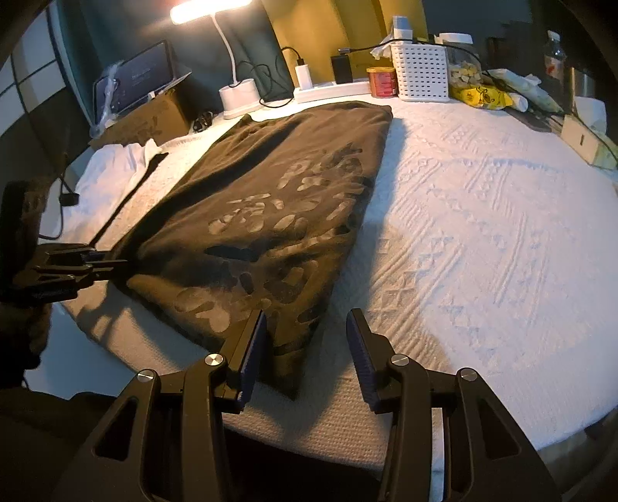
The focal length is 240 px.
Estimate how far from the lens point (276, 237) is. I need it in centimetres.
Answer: roughly 15.9 cm
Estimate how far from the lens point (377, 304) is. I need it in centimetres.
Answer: roughly 13.1 cm
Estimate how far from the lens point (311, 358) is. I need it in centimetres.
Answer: roughly 12.0 cm
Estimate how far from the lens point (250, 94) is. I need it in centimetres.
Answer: roughly 47.9 cm
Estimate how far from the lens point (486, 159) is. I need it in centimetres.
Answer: roughly 18.9 cm
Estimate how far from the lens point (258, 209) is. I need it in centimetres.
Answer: roughly 18.7 cm
